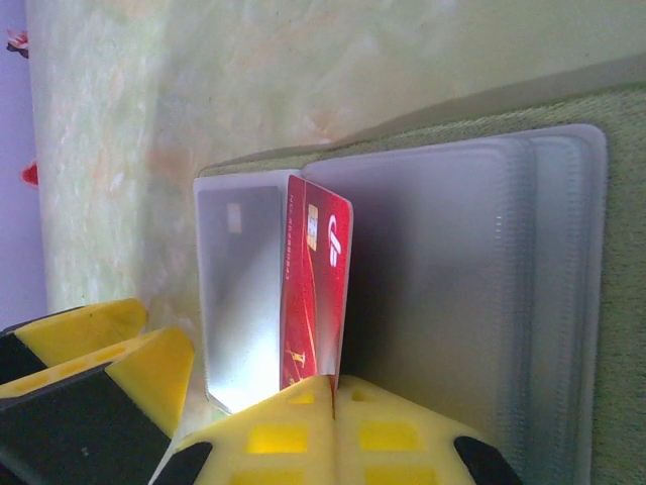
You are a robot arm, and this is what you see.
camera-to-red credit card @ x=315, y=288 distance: 0.099 m
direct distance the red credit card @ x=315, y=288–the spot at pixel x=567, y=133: 0.063 m
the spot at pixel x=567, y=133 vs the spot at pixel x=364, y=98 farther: the spot at pixel x=364, y=98
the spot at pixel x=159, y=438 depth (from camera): 0.135 m
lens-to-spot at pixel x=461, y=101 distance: 0.089 m
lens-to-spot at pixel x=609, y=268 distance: 0.071 m
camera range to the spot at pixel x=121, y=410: 0.128 m
